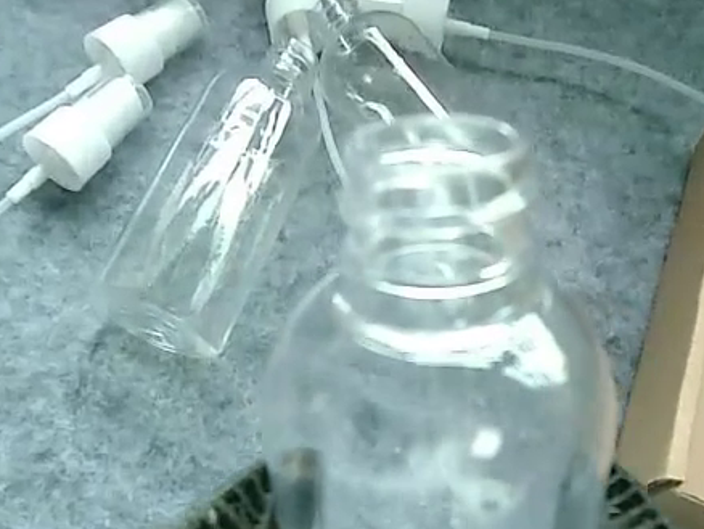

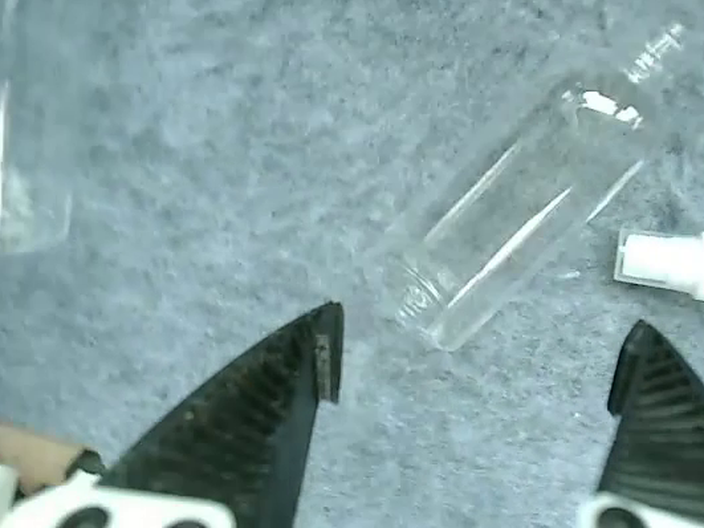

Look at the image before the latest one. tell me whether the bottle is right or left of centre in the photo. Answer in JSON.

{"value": "left"}

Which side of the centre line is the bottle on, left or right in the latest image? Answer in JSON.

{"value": "right"}

